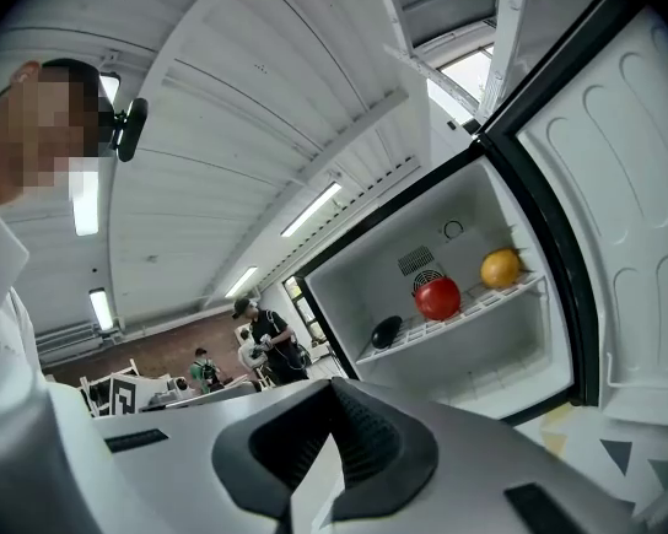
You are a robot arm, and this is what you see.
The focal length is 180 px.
**How far from the camera would you say the spot at (375, 187) is? No need to be exact.**
3.8 metres, roughly.

**depth of the spot at (199, 301)
No need to be exact.**
About 3.7 metres.

**At what distance from the camera does the spot at (232, 284) appear? No need to be exact.**
I'd say 3.7 metres.

**Is the camera more than 0.4 metres away from the spot at (431, 297)?**
No.

**Tell me the distance from the viewpoint to the spot at (435, 150). No need to be exact.**
3.2 metres or so.

**I'm wondering how far the spot at (459, 259) is from the spot at (199, 301). No need to be exact.**
That's roughly 4.8 metres.

**Estimate depth: the spot at (442, 260). No need to be exact.**
Its depth is about 0.4 metres.

**what depth is the spot at (459, 259) at
No need to be exact.**
Looks like 0.4 metres.

